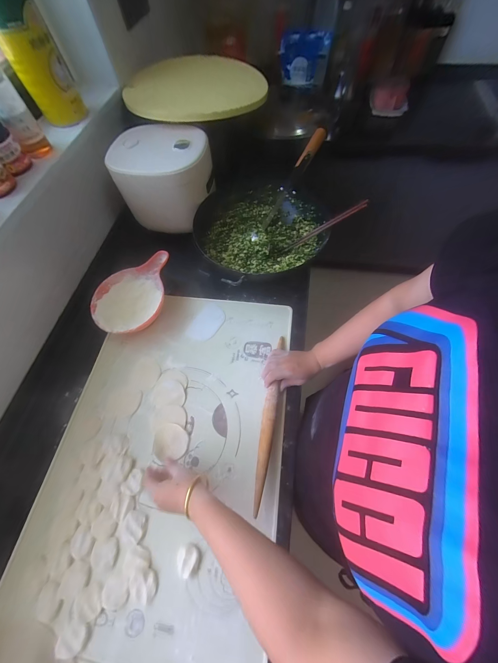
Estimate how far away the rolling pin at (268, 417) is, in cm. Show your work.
Endpoints: (279, 338), (254, 518)
True size ≈ 35.8 cm
Apparent size = √((279 - 254)² + (518 - 338)²) = 182 px
Focal length ≈ 240 px
Depth = focal length × true size / apparent size = 240 × 35.8 / 182 = 47.2 cm
